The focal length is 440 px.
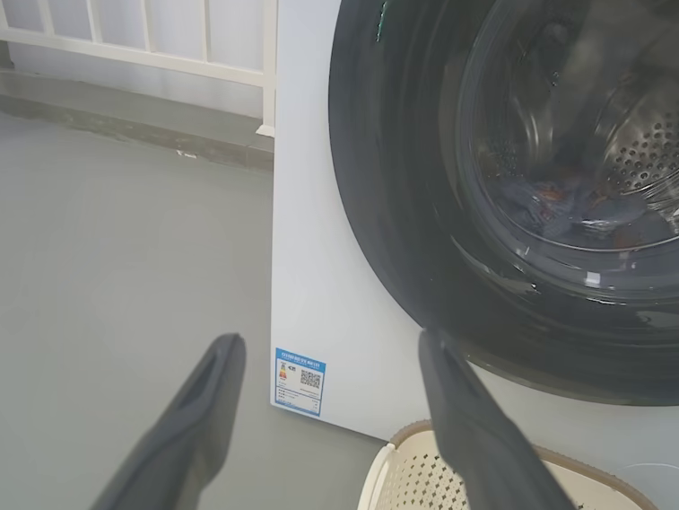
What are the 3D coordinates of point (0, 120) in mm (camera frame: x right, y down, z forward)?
(-1084, -430, 1371)

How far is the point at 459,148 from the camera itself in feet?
1.188

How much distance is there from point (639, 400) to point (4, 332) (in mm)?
860

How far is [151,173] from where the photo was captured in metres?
1.108

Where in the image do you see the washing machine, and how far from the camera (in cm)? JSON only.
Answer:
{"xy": [326, 309], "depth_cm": 47.9}

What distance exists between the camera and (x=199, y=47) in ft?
3.365

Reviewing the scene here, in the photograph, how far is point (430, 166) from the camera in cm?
35.8

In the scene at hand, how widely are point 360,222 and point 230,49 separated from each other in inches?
32.71

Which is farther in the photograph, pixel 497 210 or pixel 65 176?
pixel 65 176

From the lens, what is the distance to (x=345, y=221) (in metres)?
0.410

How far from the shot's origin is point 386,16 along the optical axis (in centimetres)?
29.0

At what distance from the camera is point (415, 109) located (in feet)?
1.105

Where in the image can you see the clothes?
(568, 207)

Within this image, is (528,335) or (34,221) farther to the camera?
(34,221)

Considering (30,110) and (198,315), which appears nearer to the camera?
(198,315)

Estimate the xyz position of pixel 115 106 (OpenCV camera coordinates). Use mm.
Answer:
(-612, -406, 1189)

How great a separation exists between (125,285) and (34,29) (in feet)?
2.766

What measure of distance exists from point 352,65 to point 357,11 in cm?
3.4

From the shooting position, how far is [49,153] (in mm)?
1204
